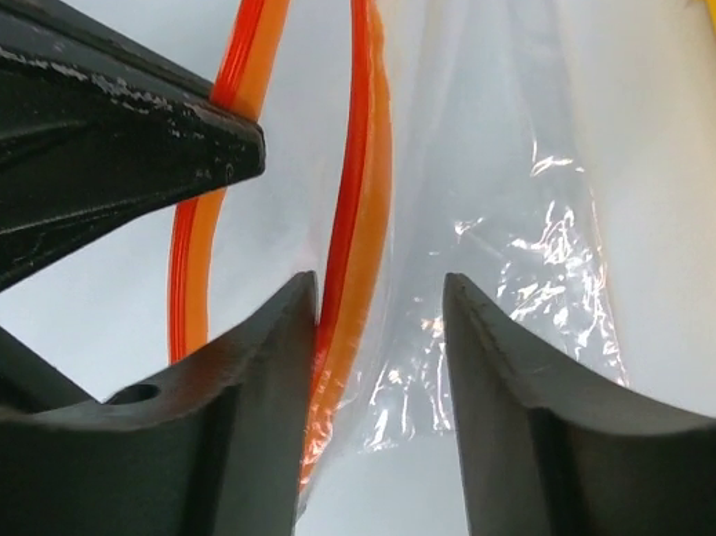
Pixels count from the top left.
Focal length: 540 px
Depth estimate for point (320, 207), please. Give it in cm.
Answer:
30.0
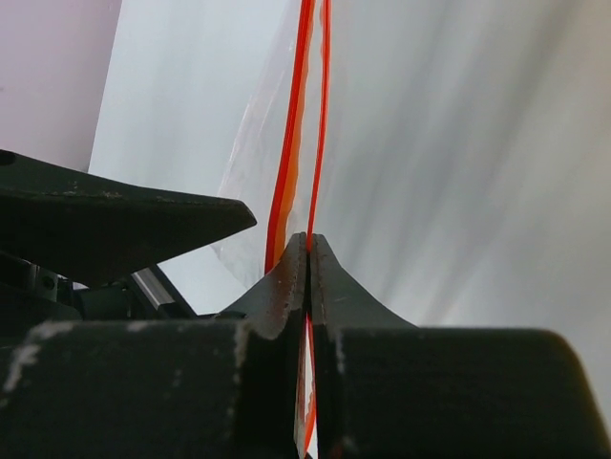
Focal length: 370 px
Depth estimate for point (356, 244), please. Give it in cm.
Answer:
27.2
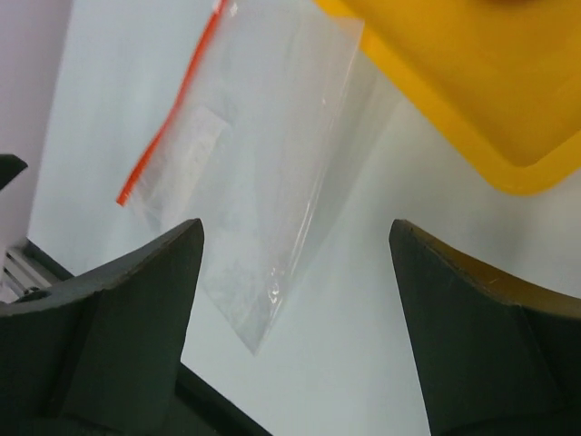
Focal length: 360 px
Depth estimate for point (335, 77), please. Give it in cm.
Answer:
32.3
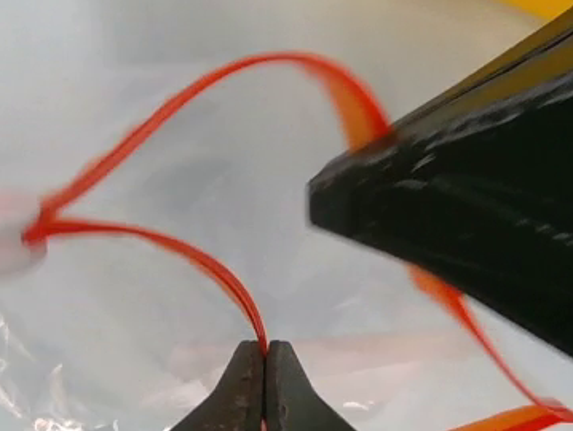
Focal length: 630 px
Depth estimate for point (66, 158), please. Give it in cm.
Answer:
30.5
